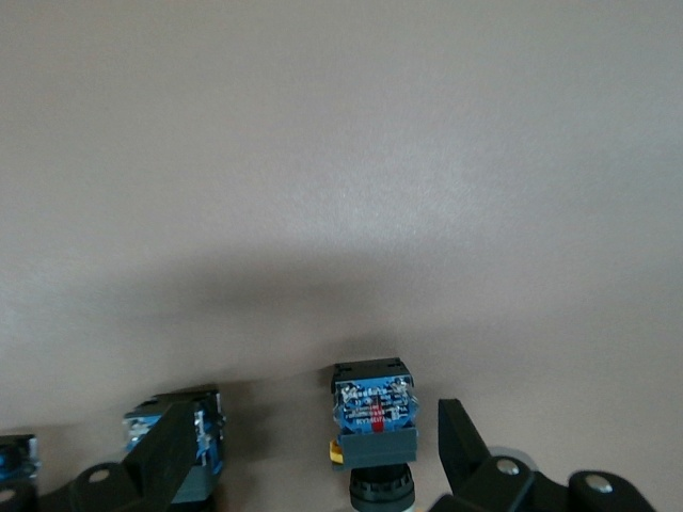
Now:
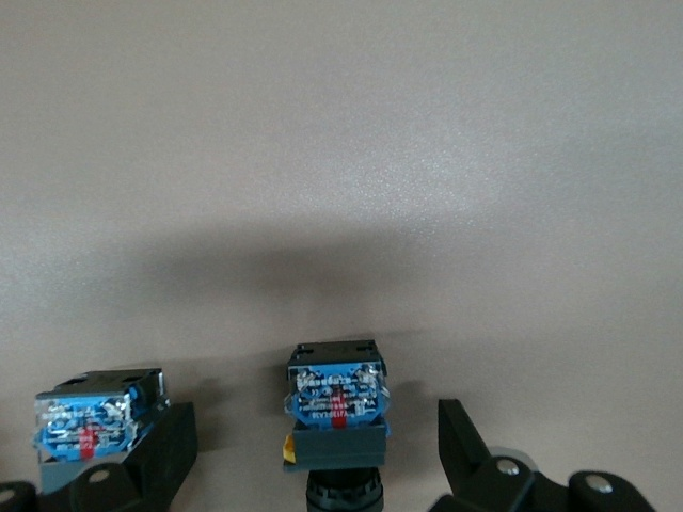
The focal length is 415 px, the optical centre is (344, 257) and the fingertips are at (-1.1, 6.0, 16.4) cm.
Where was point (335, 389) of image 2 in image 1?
[374, 399]
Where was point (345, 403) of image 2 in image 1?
[382, 410]
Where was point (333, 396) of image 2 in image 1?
[373, 404]
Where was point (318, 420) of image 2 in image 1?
[361, 426]
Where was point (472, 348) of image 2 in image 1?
[481, 346]
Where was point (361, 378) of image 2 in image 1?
[395, 389]
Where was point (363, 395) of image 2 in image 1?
[397, 403]
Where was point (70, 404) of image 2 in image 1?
[150, 422]
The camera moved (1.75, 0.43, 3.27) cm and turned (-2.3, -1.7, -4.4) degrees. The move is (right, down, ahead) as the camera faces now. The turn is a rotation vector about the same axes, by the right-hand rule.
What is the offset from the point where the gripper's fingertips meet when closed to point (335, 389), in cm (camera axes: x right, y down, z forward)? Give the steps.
In image 1: (374, 399)
Lens distortion: small
Without the rotation = (374, 399) rotated by (2.3, 1.7, 4.4) degrees = (376, 383)
Disparity in x = 376 - 335 = 41 px
Pixels from centre = 376 - 344 = 32 px
Depth = (focal length · move right - pixels from centre · move ahead) / disparity = (415 · 1.75 - 32 · 3.27) / 41 = (726.25 - 104.64) / 41 = 621.61 / 41 = 15.2 cm
Right of the camera = (x - centre x) · depth / focal length = (335 - 344) · 15.2 / 415 = -0.3 cm
Down from the camera = (y - centre y) · depth / focal length = (389 - 257) · 15.2 / 415 = 4.8 cm
Offset = (right, down, depth) - fingertips = (-0.3, 4.8, 15.2) - (-1.1, 6.0, 16.4) = (0.8, -1.2, -1.2) cm
If I closed now, would that point be between the fingertips? maybe
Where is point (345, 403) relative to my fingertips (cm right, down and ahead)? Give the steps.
In image 1: (382, 410)
Lens distortion: small
Without the rotation = (382, 410) rotated by (2.3, 1.7, 4.4) degrees = (383, 395)
Disparity in x = 383 - 345 = 38 px
Pixels from centre = 383 - 344 = 39 px
Depth = (focal length · move right - pixels from centre · move ahead) / disparity = (415 · 1.75 - 39 · 3.27) / 38 = (726.25 - 127.53) / 38 = 598.72 / 38 = 15.8 cm
Right of the camera = (x - centre x) · depth / focal length = (345 - 344) · 15.8 / 415 = 0.0 cm
Down from the camera = (y - centre y) · depth / focal length = (403 - 257) · 15.8 / 415 = 5.6 cm
Offset = (right, down, depth) - fingertips = (0.0, 5.6, 15.8) - (-1.1, 6.0, 16.4) = (1.1, -0.4, -0.6) cm
If I closed now, would that point be between the fingertips? yes
